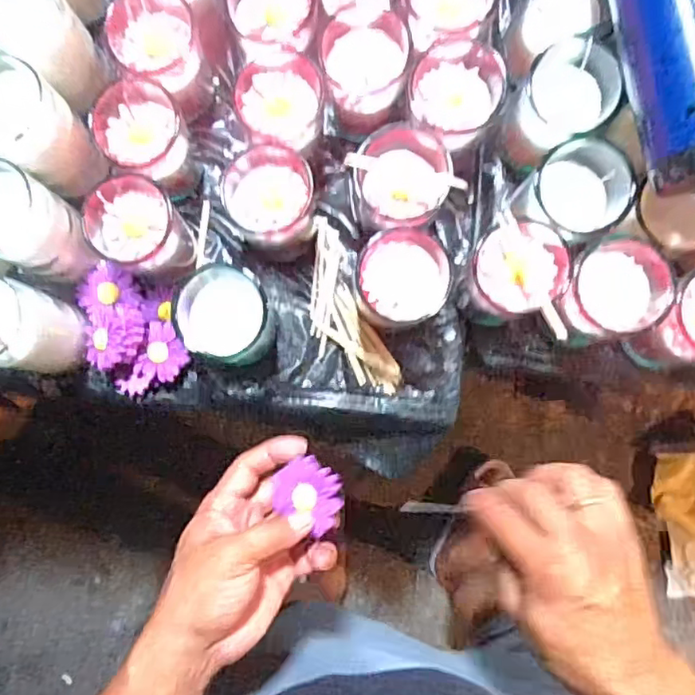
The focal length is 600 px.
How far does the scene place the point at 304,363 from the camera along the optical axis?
1.744 feet

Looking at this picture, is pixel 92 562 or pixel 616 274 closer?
pixel 616 274

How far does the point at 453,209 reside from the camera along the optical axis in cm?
54.3

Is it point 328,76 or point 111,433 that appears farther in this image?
point 111,433

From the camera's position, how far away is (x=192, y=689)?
0.349 meters

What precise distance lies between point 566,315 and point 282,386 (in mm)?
239

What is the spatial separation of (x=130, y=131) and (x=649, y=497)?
3.782 feet

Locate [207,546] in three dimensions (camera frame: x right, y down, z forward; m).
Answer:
(-0.087, 0.123, 0.357)

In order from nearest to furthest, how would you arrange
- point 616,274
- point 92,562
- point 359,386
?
point 616,274 < point 359,386 < point 92,562

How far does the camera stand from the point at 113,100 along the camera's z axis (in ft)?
1.580

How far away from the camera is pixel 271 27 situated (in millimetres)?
477

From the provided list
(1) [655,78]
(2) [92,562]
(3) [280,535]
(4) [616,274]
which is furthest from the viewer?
(2) [92,562]

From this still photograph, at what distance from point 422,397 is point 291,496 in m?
0.178

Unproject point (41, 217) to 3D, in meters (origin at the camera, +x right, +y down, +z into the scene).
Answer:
(-0.230, -0.097, 0.436)

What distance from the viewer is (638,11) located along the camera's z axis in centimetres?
42.4

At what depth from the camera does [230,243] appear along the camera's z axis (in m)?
0.543

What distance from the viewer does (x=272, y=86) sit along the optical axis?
0.475 m

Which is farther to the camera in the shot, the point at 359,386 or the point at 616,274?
the point at 359,386

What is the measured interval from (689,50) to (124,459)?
120.2 cm

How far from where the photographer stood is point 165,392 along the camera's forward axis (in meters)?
0.527

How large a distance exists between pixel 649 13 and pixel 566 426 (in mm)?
926

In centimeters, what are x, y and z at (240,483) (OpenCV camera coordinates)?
(-7.5, 9.5, 40.6)

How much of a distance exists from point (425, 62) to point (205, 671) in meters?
0.461
